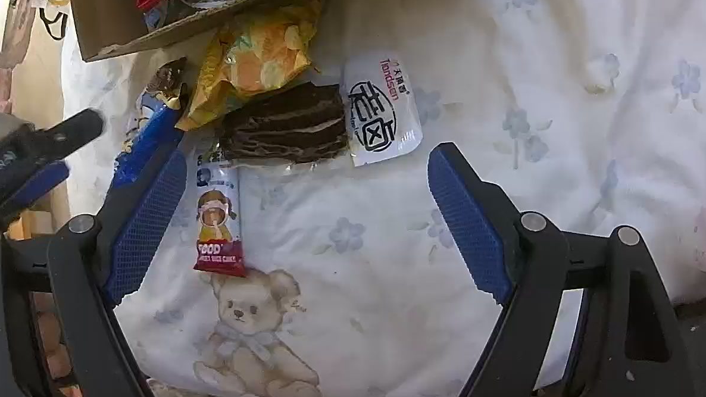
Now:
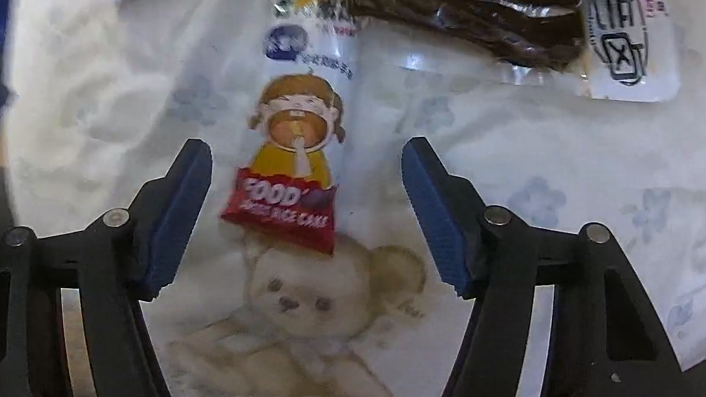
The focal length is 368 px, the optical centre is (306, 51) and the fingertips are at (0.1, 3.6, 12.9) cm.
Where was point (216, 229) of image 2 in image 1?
[199, 277]
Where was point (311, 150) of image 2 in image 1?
[220, 224]
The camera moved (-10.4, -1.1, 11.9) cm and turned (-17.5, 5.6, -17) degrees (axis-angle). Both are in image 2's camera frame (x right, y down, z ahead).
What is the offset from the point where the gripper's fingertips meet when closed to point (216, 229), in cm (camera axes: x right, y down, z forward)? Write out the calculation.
Same point in image 1: (199, 277)
Lens distortion: too large to triangulate
Estimated depth ≈ 13.7 cm
Right of the camera ≈ -3.7 cm
Down from the camera ≈ 7.4 cm
From the fingertips = (right, down, depth) - fingertips = (-3.7, 7.4, 13.7) - (0.1, 3.6, 12.9) = (-3.8, 3.8, 0.8) cm
If I closed now, would that point be between the fingertips? no
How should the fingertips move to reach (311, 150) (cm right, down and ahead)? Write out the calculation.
Same point in image 1: (220, 224)
Lens distortion: too large to triangulate
Estimated depth ≈ 12.0 cm
Right of the camera = (x - centre x) × depth / focal length = (311 - 306) × 12.0 / 368 = 0.2 cm
Down from the camera = (y - centre y) × depth / focal length = (150 - 51) × 12.0 / 368 = 3.2 cm
From the fingertips = (right, down, depth) - fingertips = (0.2, 3.2, 12.0) - (0.1, 3.6, 12.9) = (0.1, -0.4, -0.9) cm
If I closed now, would that point be between the fingertips? yes
